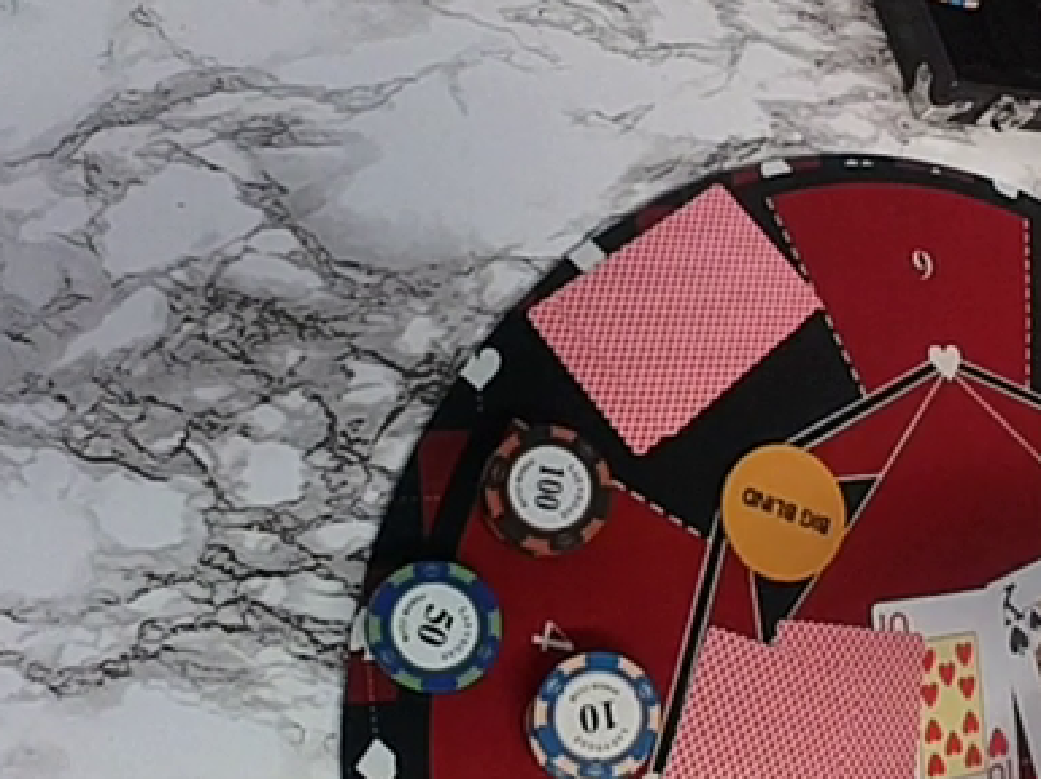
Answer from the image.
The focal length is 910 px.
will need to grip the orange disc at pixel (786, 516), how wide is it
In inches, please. around 1.9 inches
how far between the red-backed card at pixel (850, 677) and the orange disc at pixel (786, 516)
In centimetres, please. around 6.4 centimetres
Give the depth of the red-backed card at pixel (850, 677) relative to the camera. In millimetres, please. around 306 millimetres
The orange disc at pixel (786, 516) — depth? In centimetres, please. around 31.5 centimetres
